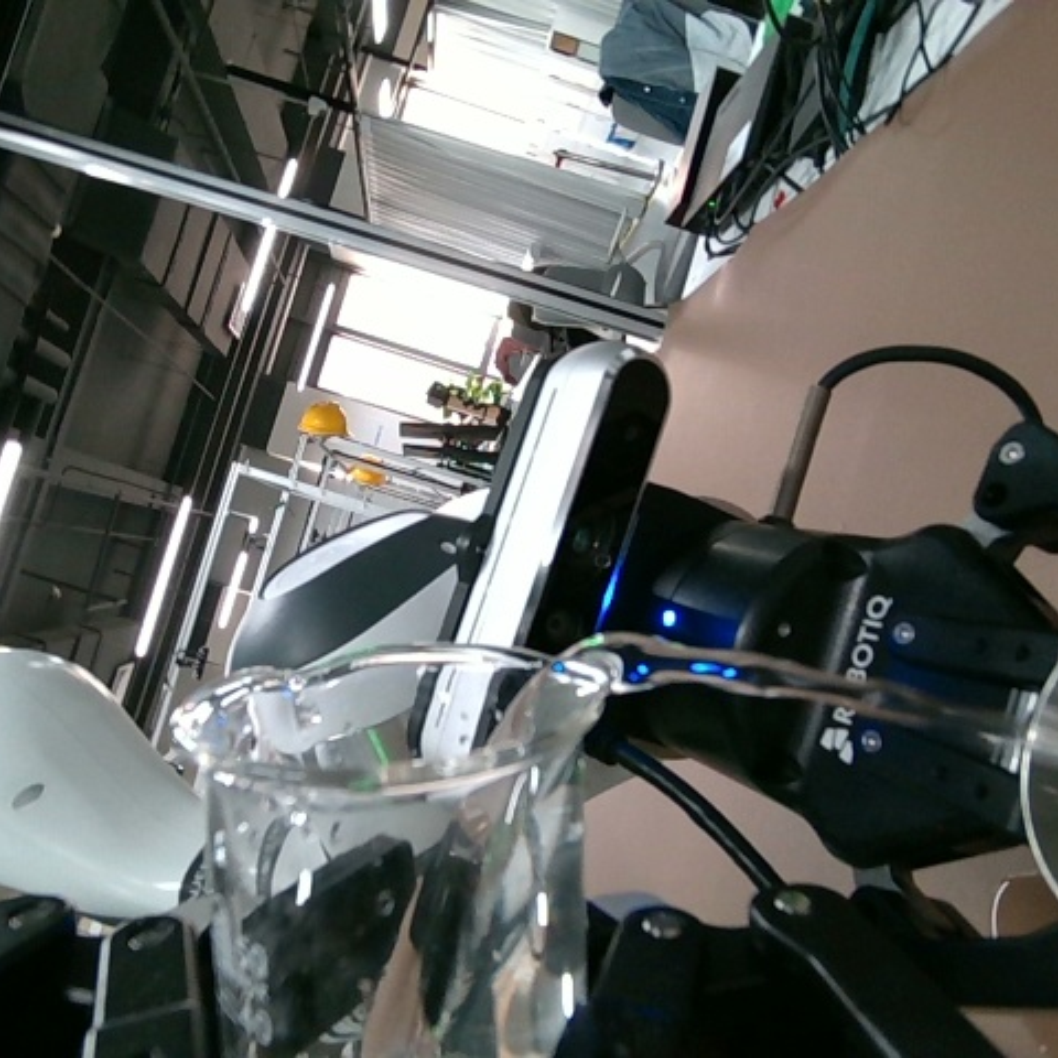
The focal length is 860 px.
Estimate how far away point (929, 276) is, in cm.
58.3
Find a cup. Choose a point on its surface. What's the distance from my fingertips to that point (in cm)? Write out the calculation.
Where the fingertips would meet: pixel (435, 843), depth: about 16.4 cm
Cup: pixel (402, 891), depth: about 9.2 cm
Forward = object depth - fingertip depth = 9.2 - 16.4 = -7.2 cm
Right of the fingertips: about 0.1 cm
Down from the fingertips: about -2.1 cm
Straight-line distance = sqrt(forward^2 + right^2 + down^2) = sqrt((-7.2)^2 + 0.1^2 + (-2.1)^2) = 7.5 cm
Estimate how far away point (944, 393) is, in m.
0.526
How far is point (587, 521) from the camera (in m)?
0.226
